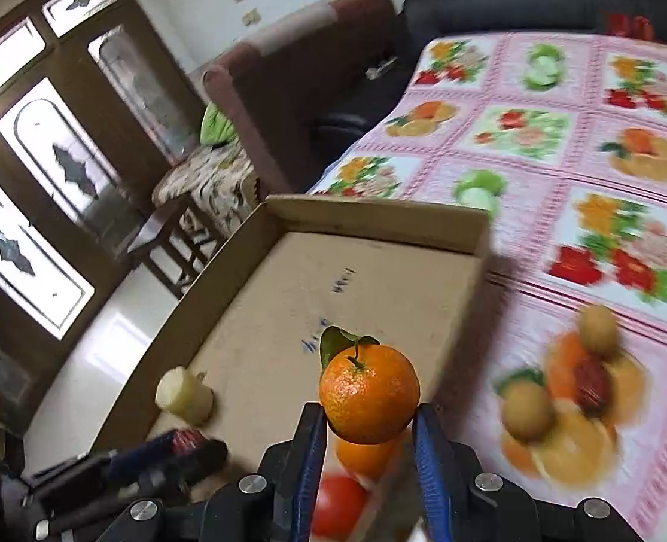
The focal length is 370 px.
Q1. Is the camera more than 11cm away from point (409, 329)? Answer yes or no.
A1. Yes.

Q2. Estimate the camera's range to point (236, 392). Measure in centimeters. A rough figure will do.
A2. The camera is 24cm from point (236, 392).

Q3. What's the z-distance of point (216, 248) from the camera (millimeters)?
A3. It's roughly 1912mm from the lens.

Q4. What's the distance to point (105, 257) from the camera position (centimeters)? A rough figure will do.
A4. About 262cm from the camera.

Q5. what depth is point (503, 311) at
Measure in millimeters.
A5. Estimated at 202mm.

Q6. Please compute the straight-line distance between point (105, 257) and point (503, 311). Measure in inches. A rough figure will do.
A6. Estimated: 123in.

